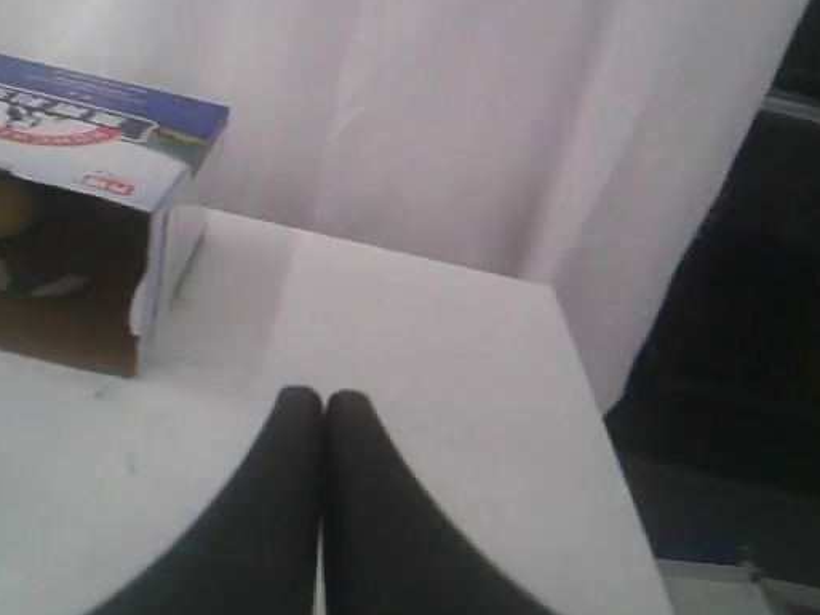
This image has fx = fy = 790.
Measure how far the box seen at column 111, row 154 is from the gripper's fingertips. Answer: The distance from the fingertips to the box is 43.9 cm.
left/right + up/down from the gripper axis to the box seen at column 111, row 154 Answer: To center the box seen at column 111, row 154 on the tool axis, the gripper moves 13.7 cm left and 5.9 cm down.
